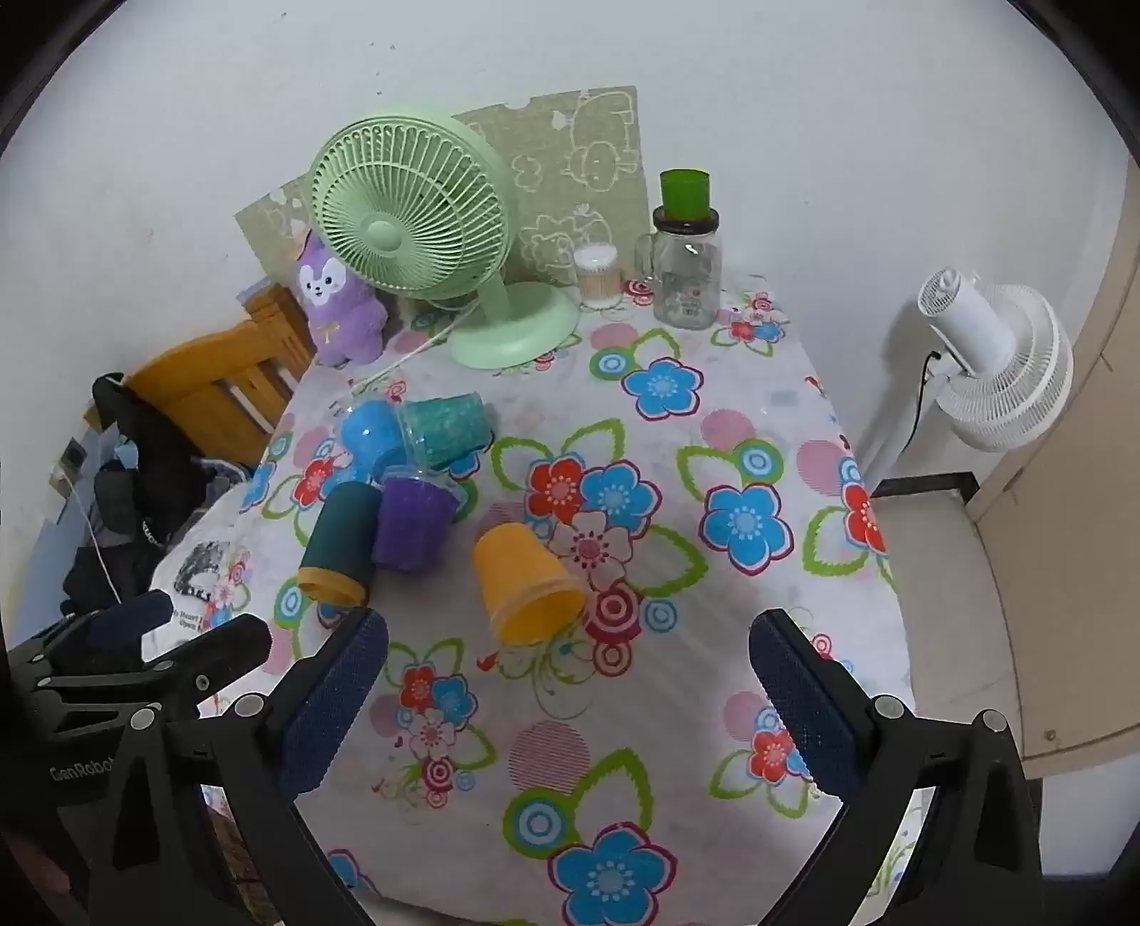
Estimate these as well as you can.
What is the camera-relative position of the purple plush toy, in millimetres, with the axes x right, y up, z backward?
(-301, 238, -513)
